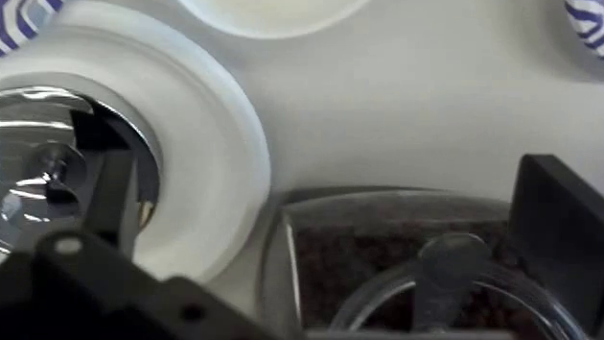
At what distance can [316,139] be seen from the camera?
1.372 feet

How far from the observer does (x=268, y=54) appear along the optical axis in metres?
0.379

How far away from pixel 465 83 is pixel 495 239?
0.296 ft

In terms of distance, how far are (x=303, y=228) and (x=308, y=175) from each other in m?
0.069

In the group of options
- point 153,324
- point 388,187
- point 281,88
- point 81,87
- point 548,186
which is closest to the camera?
point 153,324

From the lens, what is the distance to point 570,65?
408mm

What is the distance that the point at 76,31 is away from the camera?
343 mm

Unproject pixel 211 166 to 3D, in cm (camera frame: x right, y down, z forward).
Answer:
(-5.3, -0.2, 41.3)

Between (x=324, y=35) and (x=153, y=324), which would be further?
(x=324, y=35)

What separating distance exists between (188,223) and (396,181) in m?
0.130

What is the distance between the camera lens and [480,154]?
17.25 inches

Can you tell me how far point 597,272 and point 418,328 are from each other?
0.206m

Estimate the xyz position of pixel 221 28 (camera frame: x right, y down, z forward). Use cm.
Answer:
(-2.8, -5.0, 24.2)

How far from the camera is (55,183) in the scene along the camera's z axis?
395mm

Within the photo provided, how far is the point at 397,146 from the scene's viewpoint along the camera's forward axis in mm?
428

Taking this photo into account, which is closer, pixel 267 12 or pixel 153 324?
pixel 153 324

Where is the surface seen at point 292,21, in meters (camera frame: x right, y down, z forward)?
(-0.003, -0.053, 0.252)

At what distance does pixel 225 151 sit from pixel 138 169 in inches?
2.02

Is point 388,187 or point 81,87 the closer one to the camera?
point 81,87

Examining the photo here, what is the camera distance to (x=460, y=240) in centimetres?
35.4

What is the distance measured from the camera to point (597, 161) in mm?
452

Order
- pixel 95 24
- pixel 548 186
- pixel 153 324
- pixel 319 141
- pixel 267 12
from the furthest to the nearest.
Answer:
pixel 319 141 > pixel 95 24 > pixel 267 12 > pixel 548 186 > pixel 153 324

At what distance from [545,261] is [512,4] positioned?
0.252 m
